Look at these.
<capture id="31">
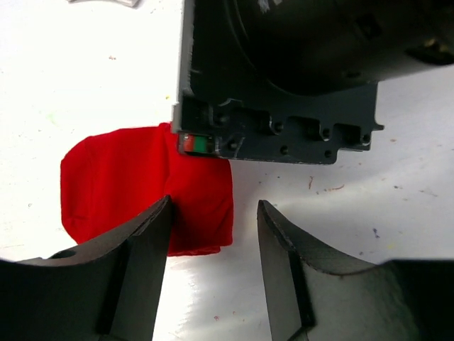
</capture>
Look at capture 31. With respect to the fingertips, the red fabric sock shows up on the left side of the frame.
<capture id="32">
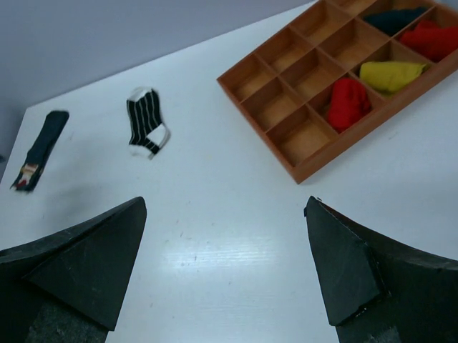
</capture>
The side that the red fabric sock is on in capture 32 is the right.
